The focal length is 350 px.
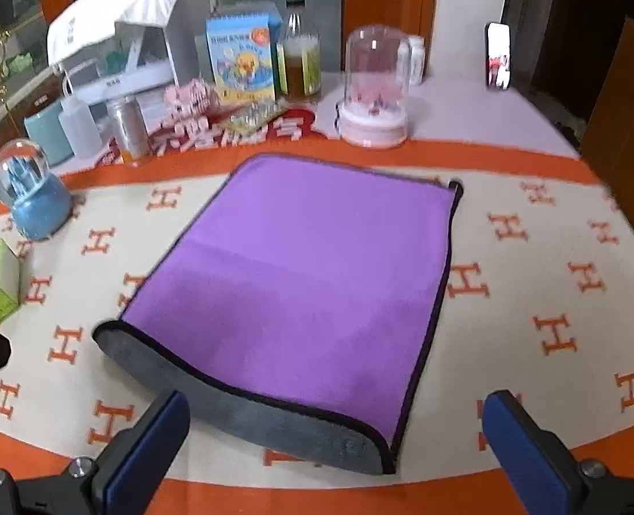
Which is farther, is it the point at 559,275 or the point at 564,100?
the point at 564,100

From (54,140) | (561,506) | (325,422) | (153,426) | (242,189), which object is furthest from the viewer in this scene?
(54,140)

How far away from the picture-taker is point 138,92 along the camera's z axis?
1.900 ft

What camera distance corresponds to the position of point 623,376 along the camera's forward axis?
9.91 inches

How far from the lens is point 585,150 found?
5.705 ft

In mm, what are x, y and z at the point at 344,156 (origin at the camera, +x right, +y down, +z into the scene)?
(38, -143, 483)

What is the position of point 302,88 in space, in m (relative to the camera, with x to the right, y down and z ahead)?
(-0.028, -0.297, 0.569)

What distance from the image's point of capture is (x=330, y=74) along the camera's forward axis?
27.56 inches

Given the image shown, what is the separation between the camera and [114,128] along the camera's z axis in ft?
1.505

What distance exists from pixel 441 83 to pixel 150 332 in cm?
72.5

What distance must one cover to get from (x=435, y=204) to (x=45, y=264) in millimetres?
529

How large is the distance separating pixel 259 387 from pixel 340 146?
362 mm

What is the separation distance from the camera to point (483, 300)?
12.78 inches

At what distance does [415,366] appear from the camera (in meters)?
0.282

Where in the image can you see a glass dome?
[375,90]

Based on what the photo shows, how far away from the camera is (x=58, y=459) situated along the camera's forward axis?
0.749ft

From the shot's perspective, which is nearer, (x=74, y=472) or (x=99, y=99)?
(x=74, y=472)

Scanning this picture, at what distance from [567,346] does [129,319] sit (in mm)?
452
